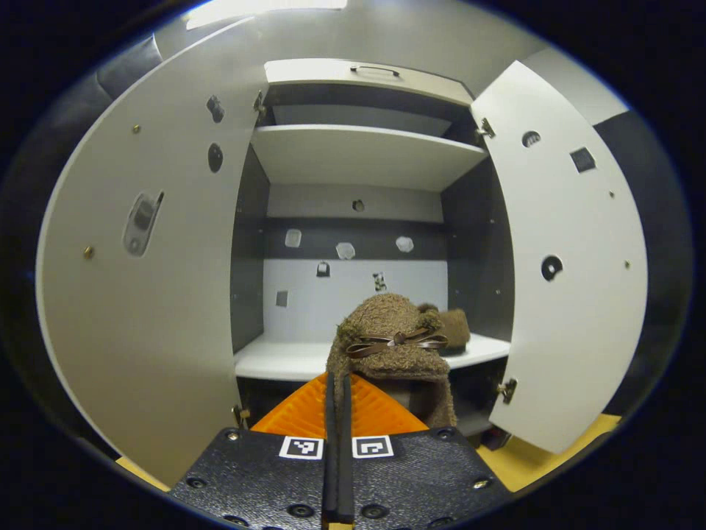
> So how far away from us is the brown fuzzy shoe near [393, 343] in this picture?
14.4 cm.
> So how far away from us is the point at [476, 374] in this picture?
41.2 cm.
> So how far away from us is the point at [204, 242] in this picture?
21.0 cm.
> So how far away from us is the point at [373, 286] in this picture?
57.7 cm.
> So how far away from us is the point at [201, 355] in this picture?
18.4 cm.
